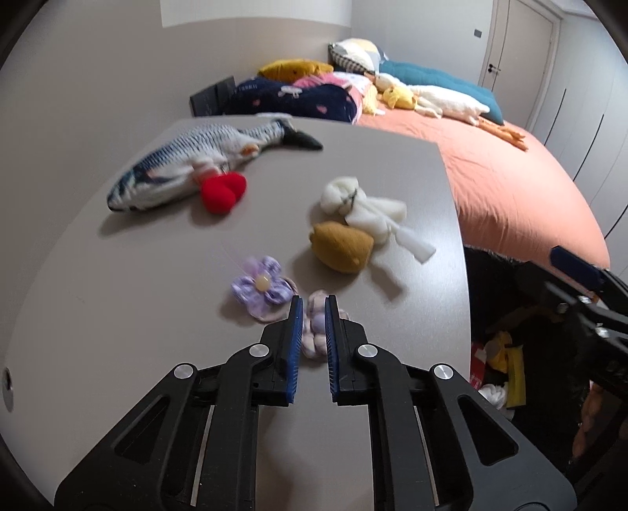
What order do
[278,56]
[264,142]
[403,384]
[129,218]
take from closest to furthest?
[403,384], [129,218], [264,142], [278,56]

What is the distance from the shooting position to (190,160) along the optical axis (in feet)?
0.681

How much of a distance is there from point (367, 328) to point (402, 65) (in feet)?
6.622

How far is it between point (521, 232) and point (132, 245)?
1.078 meters

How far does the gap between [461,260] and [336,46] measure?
1.749 m

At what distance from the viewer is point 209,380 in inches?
2.70

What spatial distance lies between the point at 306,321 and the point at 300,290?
0.033 m

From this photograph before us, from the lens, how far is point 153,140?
34.4 centimetres

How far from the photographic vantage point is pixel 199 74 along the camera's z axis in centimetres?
38.5

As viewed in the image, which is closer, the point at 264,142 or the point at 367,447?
the point at 367,447

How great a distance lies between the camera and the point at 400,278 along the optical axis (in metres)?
0.179

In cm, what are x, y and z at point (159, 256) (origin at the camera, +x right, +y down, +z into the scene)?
(-14.0, 0.6, 18.5)

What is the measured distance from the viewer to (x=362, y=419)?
11.7 centimetres

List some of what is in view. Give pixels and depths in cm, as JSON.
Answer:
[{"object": "brown plush", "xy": [342, 246], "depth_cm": 16.1}, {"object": "bench", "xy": [137, 315], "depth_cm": 15.1}, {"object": "checked flower", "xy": [316, 328], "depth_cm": 14.0}, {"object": "purple flower", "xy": [261, 289], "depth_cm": 15.7}]

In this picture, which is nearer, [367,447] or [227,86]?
[367,447]

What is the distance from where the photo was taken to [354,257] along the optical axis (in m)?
0.161

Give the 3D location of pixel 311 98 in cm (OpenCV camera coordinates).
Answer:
(-1.0, -31.7, 43.6)

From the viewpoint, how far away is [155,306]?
15.7 cm
